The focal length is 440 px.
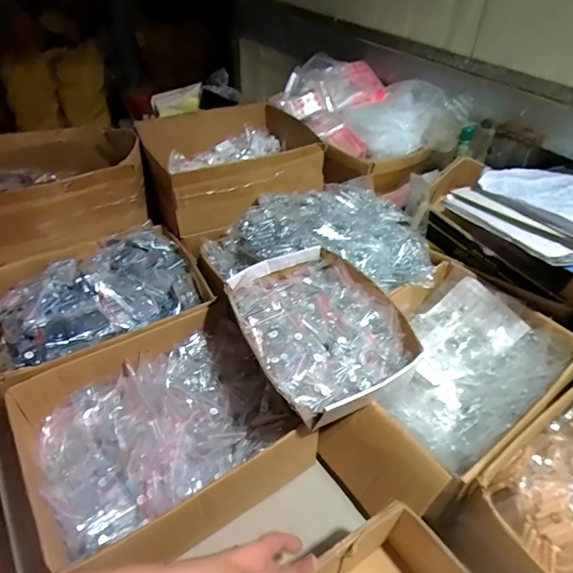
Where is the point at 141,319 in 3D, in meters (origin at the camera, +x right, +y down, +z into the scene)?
(-0.227, 0.051, 0.693)

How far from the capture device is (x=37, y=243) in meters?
0.731

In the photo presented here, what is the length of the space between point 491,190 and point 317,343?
451 mm

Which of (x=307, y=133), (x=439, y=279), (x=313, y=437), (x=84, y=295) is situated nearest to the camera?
(x=313, y=437)

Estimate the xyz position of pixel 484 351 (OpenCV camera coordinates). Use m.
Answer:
(0.293, 0.097, 0.654)

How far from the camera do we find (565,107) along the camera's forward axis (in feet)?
2.461

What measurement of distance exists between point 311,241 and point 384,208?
6.48 inches

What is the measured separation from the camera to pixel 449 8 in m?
0.842

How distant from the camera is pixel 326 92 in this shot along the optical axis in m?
0.946

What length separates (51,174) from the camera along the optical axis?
0.882 meters

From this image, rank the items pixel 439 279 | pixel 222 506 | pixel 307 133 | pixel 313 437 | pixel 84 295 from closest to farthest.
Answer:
pixel 222 506
pixel 313 437
pixel 84 295
pixel 439 279
pixel 307 133

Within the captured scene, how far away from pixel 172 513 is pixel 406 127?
81.0cm

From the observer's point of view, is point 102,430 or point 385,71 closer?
point 102,430

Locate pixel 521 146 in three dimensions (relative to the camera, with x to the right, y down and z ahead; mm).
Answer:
(445, -265, 839)

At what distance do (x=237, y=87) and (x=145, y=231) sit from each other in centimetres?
92.4

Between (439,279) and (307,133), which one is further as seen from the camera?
(307,133)

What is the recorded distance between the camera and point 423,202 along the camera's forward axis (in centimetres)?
74.1

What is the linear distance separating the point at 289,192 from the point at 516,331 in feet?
1.478

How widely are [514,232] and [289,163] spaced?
1.283 ft

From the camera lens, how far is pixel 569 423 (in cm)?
53.8

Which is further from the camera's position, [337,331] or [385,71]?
[385,71]

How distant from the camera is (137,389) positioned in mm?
595

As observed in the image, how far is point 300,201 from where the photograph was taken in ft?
2.580
